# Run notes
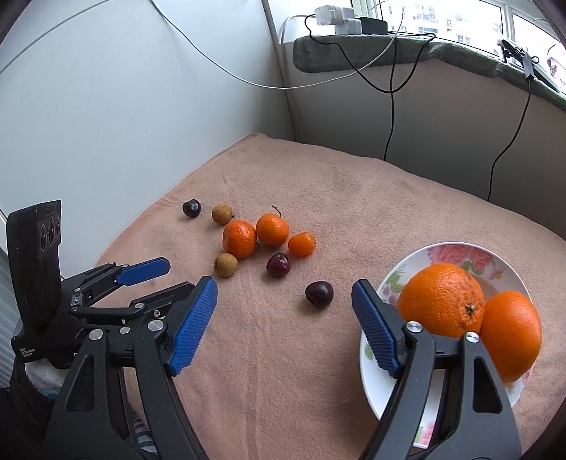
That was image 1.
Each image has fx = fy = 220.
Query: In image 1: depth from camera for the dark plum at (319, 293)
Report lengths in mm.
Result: Depth: 183 millimeters.
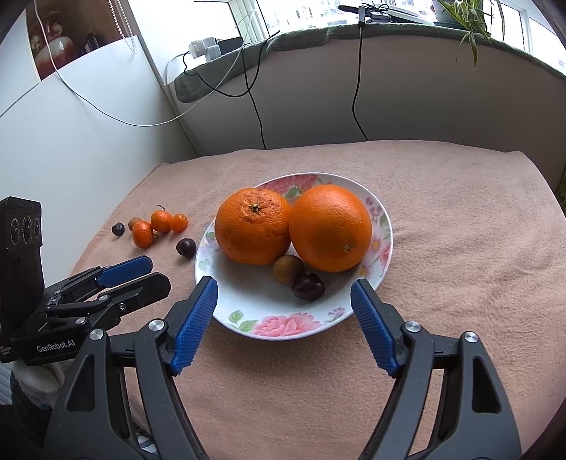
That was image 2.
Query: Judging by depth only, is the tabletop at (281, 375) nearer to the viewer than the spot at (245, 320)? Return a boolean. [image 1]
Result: true
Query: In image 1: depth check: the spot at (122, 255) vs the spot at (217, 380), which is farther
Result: The spot at (122, 255), by depth.
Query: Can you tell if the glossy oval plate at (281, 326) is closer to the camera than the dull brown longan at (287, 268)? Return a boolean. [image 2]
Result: true
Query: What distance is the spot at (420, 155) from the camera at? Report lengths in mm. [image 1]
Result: Looks like 364 millimeters.
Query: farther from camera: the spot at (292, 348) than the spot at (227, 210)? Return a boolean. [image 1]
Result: false
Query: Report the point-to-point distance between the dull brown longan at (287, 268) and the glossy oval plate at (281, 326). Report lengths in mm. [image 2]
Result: Around 48 millimeters.
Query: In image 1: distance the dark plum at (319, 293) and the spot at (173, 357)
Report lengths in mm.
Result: Straight line: 140 millimeters.
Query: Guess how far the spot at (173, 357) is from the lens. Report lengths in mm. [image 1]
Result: About 61 millimeters.
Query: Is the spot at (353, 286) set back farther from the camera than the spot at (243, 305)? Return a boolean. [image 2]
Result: false
